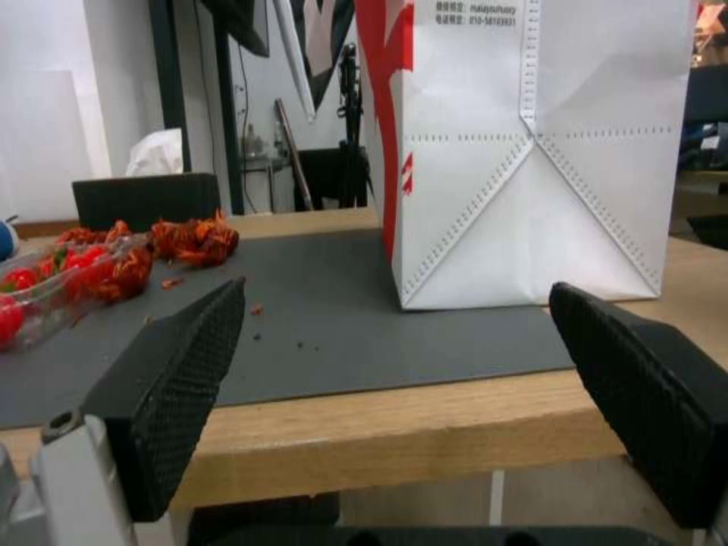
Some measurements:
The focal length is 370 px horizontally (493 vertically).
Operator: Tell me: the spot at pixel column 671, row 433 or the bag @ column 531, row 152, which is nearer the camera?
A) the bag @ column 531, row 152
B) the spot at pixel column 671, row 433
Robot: B) the spot at pixel column 671, row 433
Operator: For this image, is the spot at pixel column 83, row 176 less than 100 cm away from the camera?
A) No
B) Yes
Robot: B) Yes
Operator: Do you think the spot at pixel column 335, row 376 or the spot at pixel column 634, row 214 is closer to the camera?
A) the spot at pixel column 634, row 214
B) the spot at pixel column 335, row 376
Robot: B) the spot at pixel column 335, row 376
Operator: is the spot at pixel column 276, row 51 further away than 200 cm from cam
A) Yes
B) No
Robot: A) Yes
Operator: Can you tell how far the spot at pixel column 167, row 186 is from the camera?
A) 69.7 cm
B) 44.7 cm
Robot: A) 69.7 cm
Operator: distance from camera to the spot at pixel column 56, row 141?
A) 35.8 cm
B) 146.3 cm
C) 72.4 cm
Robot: C) 72.4 cm
